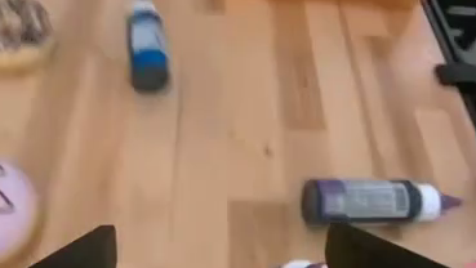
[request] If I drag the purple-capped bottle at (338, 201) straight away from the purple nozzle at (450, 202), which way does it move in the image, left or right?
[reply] left
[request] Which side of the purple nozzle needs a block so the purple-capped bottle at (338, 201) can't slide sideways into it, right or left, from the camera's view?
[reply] left
